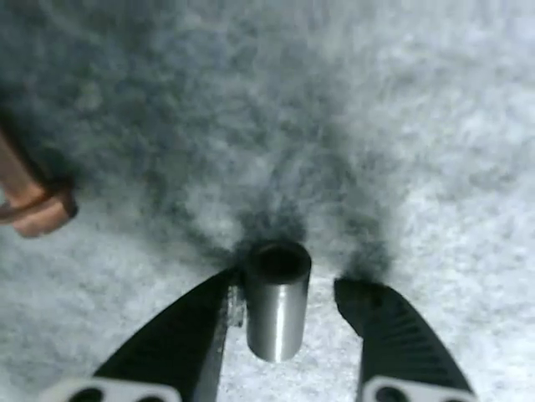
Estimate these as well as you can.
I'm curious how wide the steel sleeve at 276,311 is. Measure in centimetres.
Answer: 1.7 centimetres
